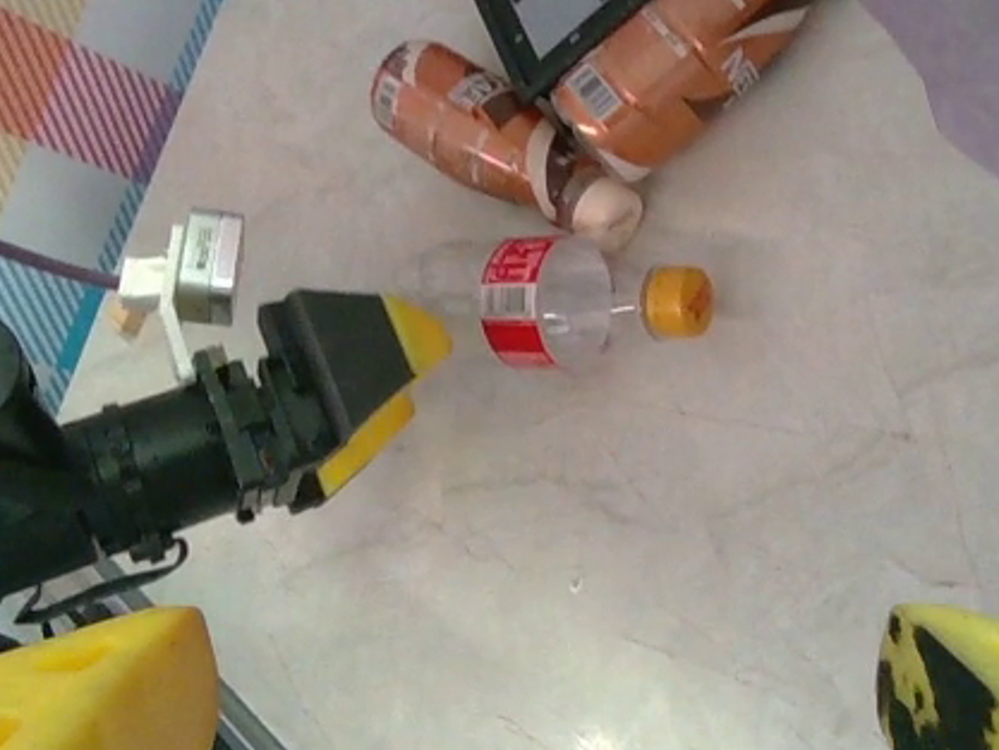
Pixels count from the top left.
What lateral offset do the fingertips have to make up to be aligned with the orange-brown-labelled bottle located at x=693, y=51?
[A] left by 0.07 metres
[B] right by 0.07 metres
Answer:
B
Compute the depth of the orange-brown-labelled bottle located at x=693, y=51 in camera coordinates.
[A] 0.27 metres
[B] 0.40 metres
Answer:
B
